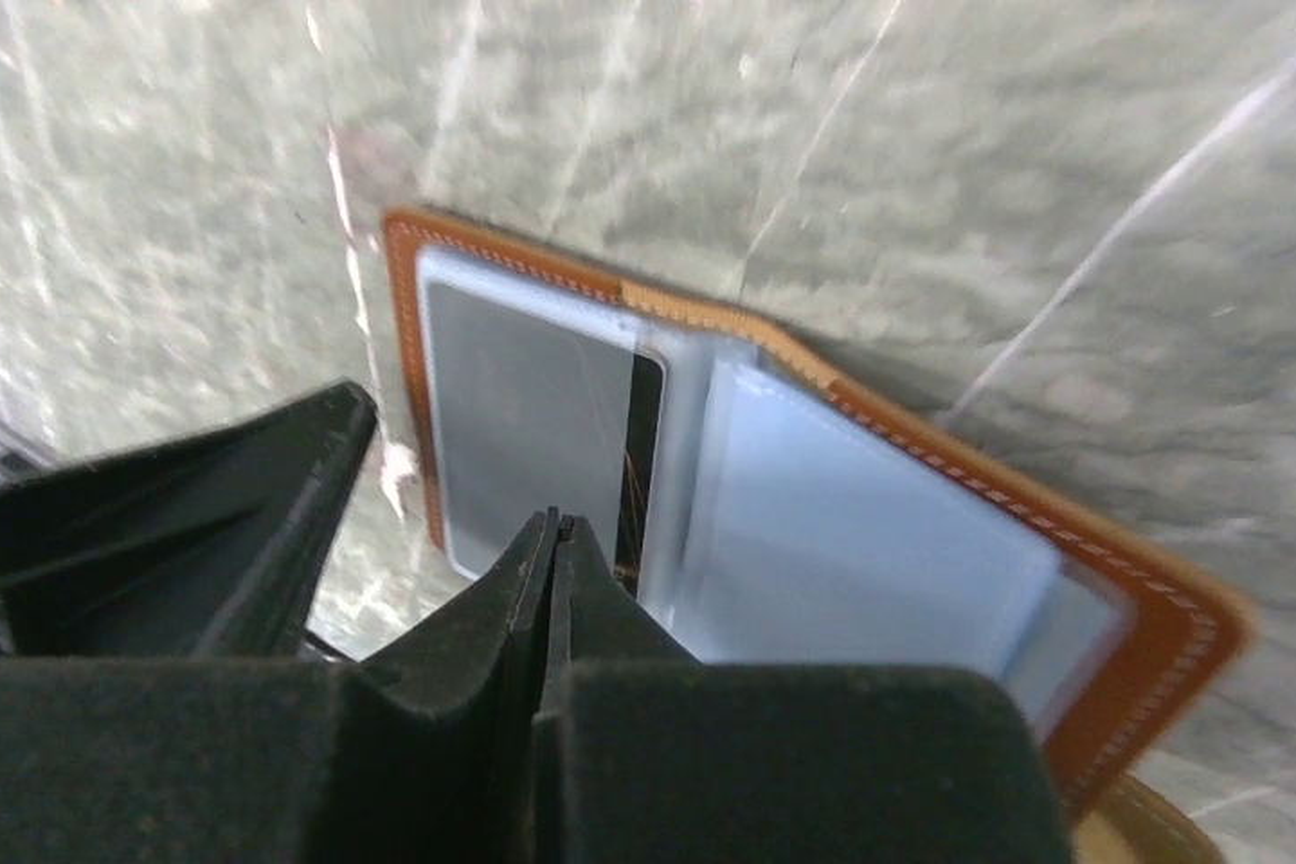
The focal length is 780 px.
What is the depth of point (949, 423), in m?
0.12
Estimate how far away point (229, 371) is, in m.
0.25
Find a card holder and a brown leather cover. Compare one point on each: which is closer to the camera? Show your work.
Card holder: pixel (852, 544), depth ≈ 13.0 cm
Brown leather cover: pixel (1192, 630), depth ≈ 11.0 cm
Compare the depths: 11.0 < 13.0
Answer: brown leather cover
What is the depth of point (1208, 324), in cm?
9.7
